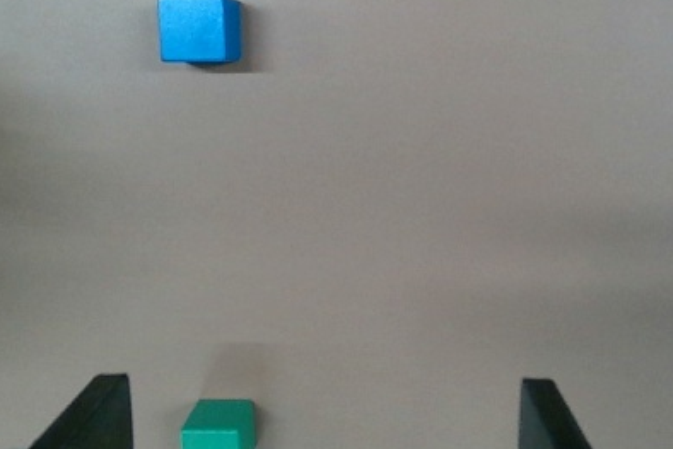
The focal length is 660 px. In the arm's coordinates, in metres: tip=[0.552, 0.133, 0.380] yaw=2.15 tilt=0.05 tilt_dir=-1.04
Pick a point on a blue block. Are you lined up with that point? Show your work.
Blue block: pixel (198, 23)
Spot straight below the gripper: (383, 173)
Offset right in the picture: about -0.132 m
Offset up in the picture: about 0.121 m
Picture right, in the arm's axes = (cos(yaw), sin(yaw)) = (cos(2.15), sin(2.15)) = (-0.547, 0.837)
Picture up, in the arm's axes = (-sin(yaw), cos(yaw)) = (-0.837, -0.547)
Move = offset right * picture right + offset up * picture up = -0.132 * (-0.547, 0.837) + 0.121 * (-0.837, -0.547) = (-0.029, -0.177) m
Target = tip + move = (0.552, 0.133) + (-0.029, -0.177) = (0.523, -0.044) m
Distance to move = sqrt((-0.029)^2 + (-0.177)^2) = 0.179 m
Lined up (within 0.02 m)? 0.179 >= 0.02, so no
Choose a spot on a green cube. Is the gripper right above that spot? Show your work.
Green cube: pixel (219, 429)
Spot straight below the gripper: (383, 173)
Offset right in the picture: about -0.135 m
Offset up in the picture: about -0.204 m
Picture right, in the arm's axes = (cos(yaw), sin(yaw)) = (cos(2.15), sin(2.15)) = (-0.547, 0.837)
Picture up, in the arm's axes = (-sin(yaw), cos(yaw)) = (-0.837, -0.547)
Move = offset right * picture right + offset up * picture up = -0.135 * (-0.547, 0.837) + (-0.204) * (-0.837, -0.547) = (0.245, -0.001) m
Target = tip + move = (0.552, 0.133) + (0.245, -0.001) = (0.797, 0.132) m
Distance to move = sqrt(0.245^2 + (-0.001)^2) = 0.245 m
Lined up (within 0.02 m)? 0.245 >= 0.02, so no
